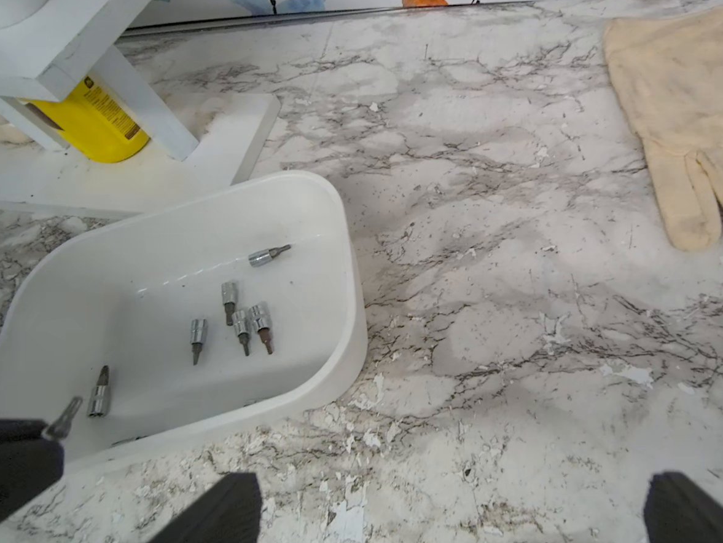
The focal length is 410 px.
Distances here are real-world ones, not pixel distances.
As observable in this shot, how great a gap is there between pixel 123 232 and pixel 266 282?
0.348 ft

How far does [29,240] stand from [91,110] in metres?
0.149

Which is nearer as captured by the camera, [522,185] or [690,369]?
[690,369]

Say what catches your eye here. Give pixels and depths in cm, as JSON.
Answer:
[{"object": "storage box", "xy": [137, 307], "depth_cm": 39.2}, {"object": "glove", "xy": [711, 123], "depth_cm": 28.4}, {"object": "white riser", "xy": [74, 183], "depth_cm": 47.2}]

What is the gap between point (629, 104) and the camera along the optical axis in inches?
12.62

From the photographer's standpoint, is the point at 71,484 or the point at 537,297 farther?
the point at 71,484

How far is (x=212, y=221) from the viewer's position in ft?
1.145

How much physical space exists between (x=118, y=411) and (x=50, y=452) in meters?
0.194

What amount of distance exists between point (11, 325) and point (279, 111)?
27.7 cm

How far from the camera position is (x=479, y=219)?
1.082 feet

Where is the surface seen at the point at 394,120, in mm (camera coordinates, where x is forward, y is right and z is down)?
(411, 37, -141)

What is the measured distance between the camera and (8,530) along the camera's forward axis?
1.109ft

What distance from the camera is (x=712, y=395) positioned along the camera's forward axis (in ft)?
0.724

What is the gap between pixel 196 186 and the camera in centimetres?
42.3

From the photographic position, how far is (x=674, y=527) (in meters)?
0.078

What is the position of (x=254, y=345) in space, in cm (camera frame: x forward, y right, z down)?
(34.2, -7.7, 5.3)

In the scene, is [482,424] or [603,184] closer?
[482,424]

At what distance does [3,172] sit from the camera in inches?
20.13
